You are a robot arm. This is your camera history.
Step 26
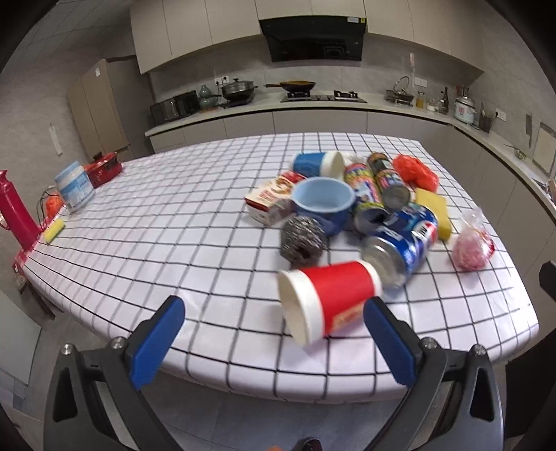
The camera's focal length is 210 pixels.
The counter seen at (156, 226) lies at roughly 36.7 centimetres from the camera.
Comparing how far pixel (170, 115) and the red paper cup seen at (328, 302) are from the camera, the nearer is the red paper cup seen at (328, 302).
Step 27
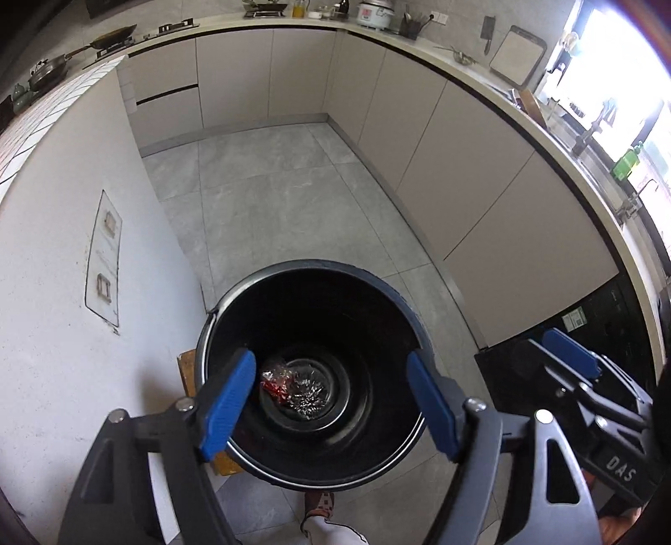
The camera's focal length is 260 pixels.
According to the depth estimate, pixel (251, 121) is 145.7 centimetres from the camera.
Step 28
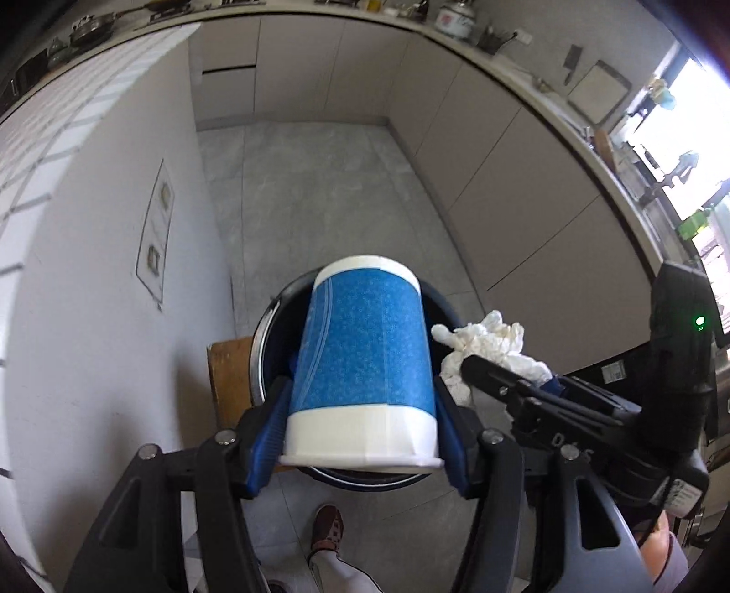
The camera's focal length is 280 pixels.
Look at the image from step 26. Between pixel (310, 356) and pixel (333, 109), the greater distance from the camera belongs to pixel (333, 109).
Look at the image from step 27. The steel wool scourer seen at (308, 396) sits 38.6 centimetres from the camera.
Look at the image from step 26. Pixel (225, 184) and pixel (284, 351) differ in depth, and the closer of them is pixel (284, 351).
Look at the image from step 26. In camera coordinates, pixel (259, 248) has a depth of 29.3 centimetres.
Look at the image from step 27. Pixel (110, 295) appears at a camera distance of 23.8 centimetres.
